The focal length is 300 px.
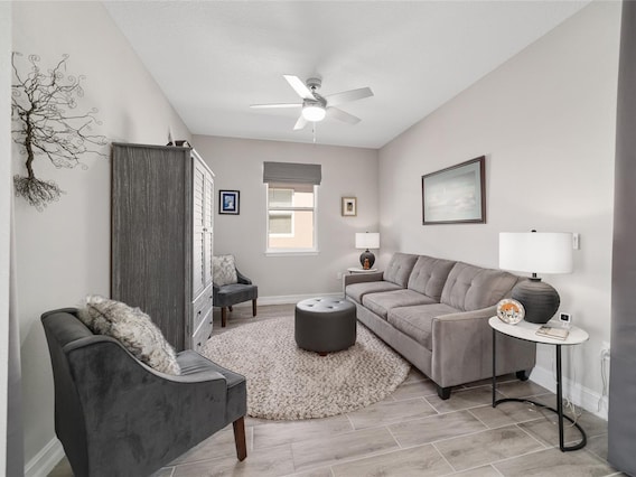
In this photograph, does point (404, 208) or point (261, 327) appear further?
point (404, 208)

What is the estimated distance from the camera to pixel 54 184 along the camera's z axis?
165cm

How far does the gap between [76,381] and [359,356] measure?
2.25 meters

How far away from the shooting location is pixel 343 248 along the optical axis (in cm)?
536

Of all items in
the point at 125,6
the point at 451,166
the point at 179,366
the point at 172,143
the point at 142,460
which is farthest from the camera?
the point at 451,166

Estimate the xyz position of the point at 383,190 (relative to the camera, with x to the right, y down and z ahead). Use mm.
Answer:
(1179, -848, 5309)

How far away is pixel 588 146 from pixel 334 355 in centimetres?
262

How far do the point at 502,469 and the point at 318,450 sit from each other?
38.1 inches

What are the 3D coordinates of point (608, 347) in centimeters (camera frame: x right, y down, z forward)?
(191, 71, 189)

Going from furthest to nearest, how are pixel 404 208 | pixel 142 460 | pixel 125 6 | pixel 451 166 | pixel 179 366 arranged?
pixel 404 208, pixel 451 166, pixel 125 6, pixel 179 366, pixel 142 460

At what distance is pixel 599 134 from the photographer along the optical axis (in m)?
1.93

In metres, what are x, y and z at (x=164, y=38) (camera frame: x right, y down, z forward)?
(-1.23, -1.60, 2.47)

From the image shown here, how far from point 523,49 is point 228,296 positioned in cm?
398

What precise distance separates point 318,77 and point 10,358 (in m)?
2.90

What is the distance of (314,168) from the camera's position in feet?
16.9

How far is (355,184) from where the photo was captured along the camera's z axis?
5401mm

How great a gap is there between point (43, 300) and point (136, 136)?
1642 millimetres

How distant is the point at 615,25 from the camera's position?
1.83 m

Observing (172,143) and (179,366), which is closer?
(179,366)

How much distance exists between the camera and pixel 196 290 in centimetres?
260

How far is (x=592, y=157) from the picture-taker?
1971mm

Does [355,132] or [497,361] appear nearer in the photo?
[497,361]

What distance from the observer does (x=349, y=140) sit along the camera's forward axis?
502cm
